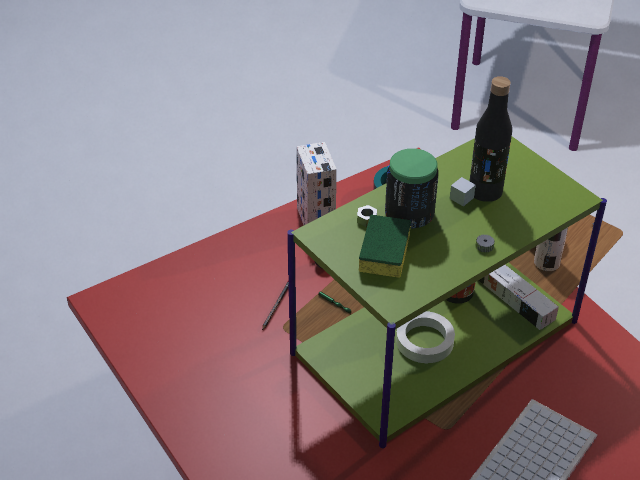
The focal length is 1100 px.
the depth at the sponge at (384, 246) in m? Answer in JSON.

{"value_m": 1.77}

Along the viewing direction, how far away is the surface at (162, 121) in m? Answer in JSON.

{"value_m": 3.57}

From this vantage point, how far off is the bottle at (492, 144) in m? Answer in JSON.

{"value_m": 1.82}

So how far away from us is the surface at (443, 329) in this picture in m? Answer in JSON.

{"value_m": 2.06}

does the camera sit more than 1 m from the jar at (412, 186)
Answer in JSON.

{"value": true}

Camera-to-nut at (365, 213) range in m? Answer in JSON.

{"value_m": 1.87}

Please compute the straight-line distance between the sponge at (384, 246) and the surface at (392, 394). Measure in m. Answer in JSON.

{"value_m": 0.33}

